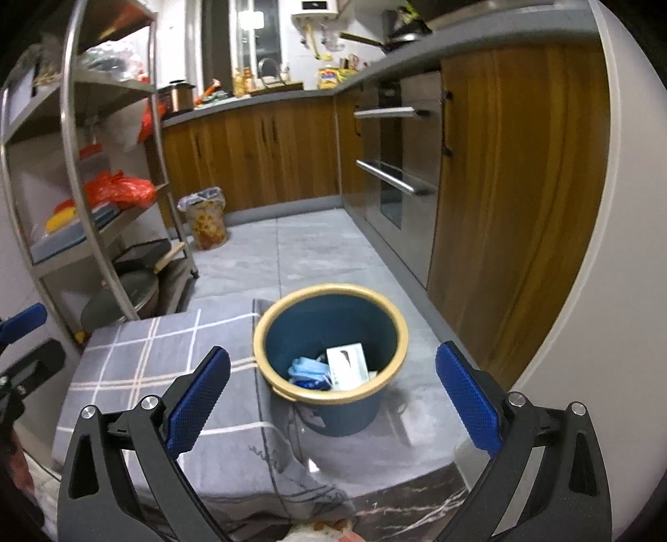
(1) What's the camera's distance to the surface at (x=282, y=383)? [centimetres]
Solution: 33.6
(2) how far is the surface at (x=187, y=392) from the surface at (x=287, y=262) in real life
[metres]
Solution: 1.076
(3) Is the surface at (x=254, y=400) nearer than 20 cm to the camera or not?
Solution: no
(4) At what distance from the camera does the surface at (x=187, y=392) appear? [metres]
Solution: 0.073
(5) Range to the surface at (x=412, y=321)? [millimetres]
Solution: 783
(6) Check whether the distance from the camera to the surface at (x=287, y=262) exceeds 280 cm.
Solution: no
